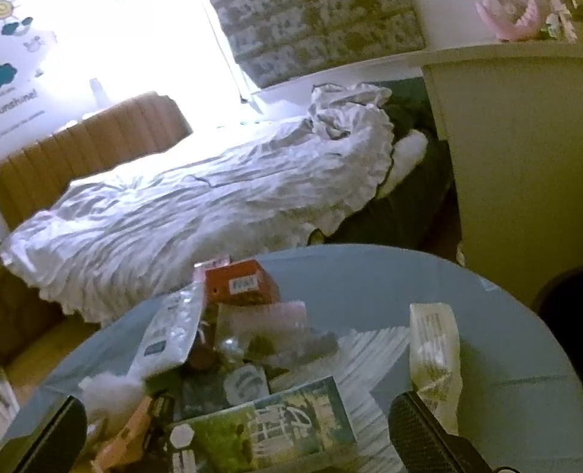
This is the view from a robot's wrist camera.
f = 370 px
> Give me the depth of pixel (337, 50). Use cm. Return JSON.
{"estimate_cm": 189}
> Would you say pixel (308, 58) sits under 100 centimeters away from the camera? Return JSON.
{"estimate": false}
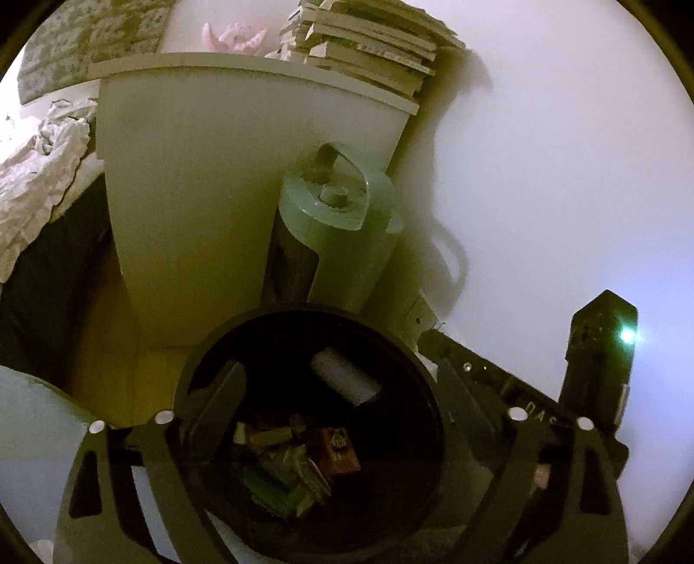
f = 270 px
> Give me the depth of pixel (514, 128). Use cm. Return JSON.
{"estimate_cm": 29}
> Would you say pixel (142, 342) sits under 100 centimeters away from the camera? Return JSON.
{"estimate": true}
